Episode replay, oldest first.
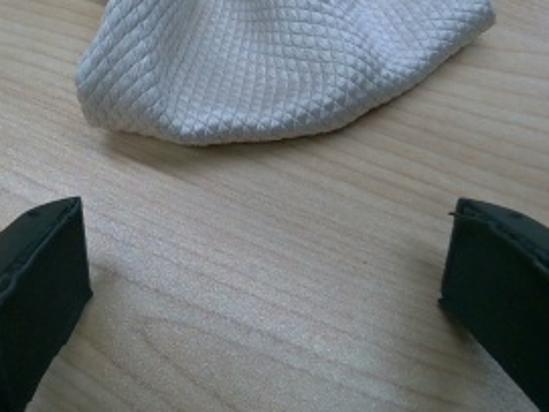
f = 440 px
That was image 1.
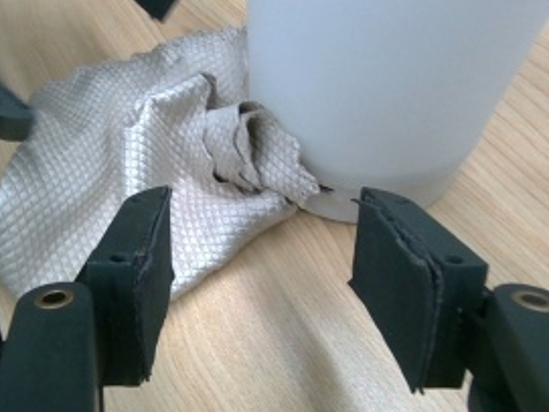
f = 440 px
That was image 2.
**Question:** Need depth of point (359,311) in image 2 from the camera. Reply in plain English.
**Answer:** In camera coordinates, point (359,311) in image 2 has a depth of 0.151 meters.

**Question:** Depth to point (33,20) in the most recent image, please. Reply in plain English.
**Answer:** Point (33,20) in the most recent image appears at a camera distance of 0.241 meters.

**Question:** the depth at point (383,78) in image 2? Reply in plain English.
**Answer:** The distance between the lens and point (383,78) in image 2 is 0.112 meters.

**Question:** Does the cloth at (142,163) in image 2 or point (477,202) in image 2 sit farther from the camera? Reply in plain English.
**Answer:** Comparing the cloth at (142,163) in image 2 with point (477,202) in image 2, the object at greater depth is point (477,202) in image 2.

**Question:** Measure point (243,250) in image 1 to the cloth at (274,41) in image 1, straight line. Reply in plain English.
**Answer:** The distance from point (243,250) in image 1 to the cloth at (274,41) in image 1 is 0.061 meters.

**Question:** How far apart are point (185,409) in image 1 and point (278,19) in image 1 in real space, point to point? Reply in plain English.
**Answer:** The real-world distance between point (185,409) in image 1 and point (278,19) in image 1 is approximately 0.101 meters.

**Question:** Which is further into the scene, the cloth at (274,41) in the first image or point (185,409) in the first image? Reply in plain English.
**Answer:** Of the cloth at (274,41) in the first image and point (185,409) in the first image, the one with the larger depth is the cloth at (274,41) in the first image.

